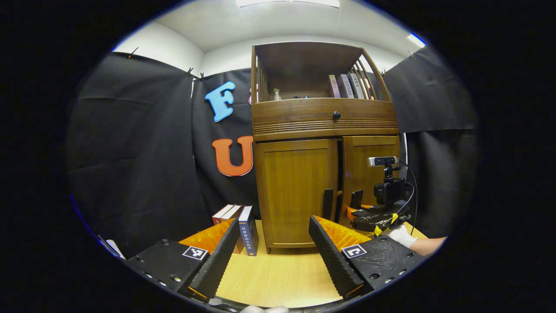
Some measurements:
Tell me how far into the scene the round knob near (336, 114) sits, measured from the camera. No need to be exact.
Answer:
Along the camera's viewing axis, the round knob near (336, 114) is 41 centimetres out.
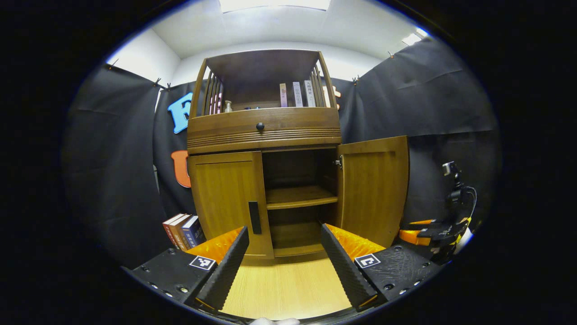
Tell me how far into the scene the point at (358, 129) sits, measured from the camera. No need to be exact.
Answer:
Along the camera's viewing axis, the point at (358, 129) is 111 centimetres out.
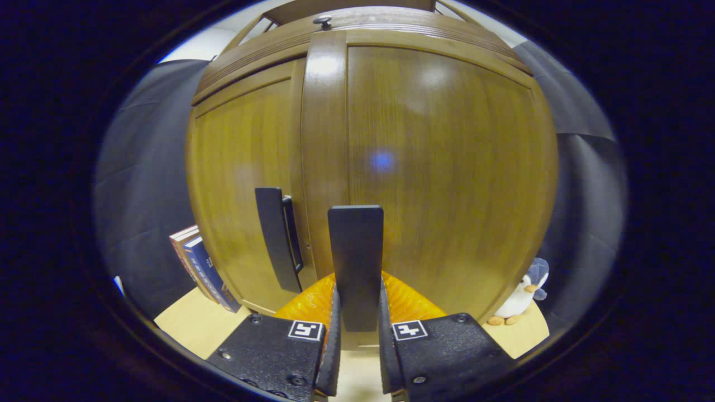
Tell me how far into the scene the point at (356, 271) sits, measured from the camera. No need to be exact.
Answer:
Along the camera's viewing axis, the point at (356, 271) is 12 centimetres out.
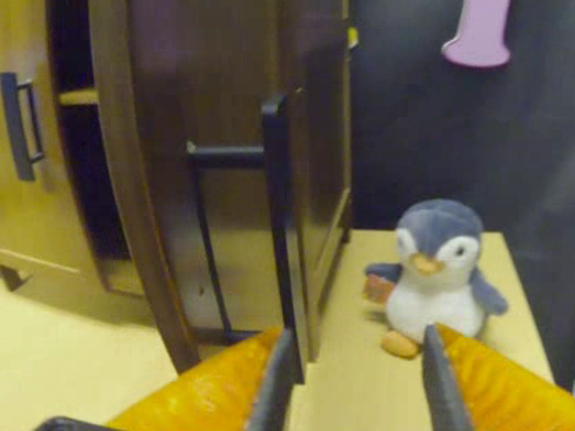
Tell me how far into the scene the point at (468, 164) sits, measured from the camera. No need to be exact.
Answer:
Along the camera's viewing axis, the point at (468, 164) is 90 centimetres out.
